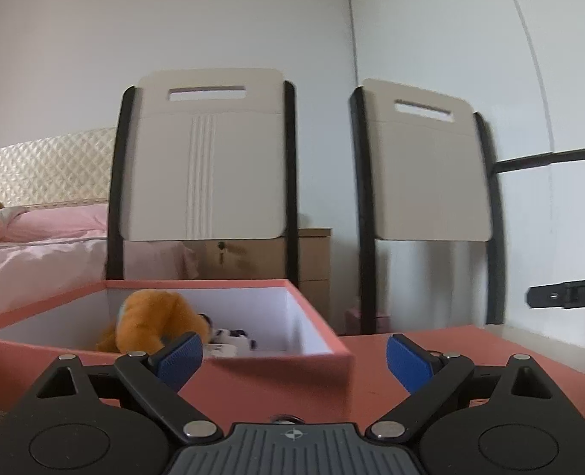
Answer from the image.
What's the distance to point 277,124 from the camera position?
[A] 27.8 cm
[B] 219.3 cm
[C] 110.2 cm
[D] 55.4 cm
[D]
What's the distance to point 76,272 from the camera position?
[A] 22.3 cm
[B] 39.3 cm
[B]
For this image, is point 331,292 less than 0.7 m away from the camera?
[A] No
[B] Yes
[A]
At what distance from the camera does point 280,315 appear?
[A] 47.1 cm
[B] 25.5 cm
[A]
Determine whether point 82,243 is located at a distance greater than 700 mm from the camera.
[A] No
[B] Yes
[A]
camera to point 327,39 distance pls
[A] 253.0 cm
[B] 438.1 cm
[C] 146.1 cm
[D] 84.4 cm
[C]
